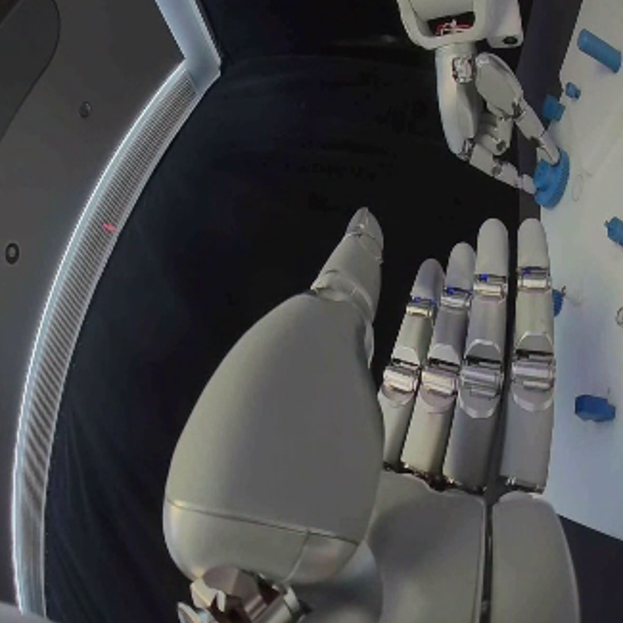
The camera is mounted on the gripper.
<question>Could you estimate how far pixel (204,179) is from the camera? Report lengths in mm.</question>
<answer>986 mm</answer>
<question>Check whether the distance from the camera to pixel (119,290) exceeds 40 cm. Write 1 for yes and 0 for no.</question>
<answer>1</answer>
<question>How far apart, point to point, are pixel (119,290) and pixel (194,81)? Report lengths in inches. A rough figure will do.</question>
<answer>38 in</answer>
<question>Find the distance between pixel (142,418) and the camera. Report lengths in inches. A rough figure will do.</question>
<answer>30 in</answer>
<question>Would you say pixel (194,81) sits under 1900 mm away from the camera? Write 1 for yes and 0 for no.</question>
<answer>1</answer>
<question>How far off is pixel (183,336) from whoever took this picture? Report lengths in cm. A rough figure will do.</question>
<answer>79 cm</answer>
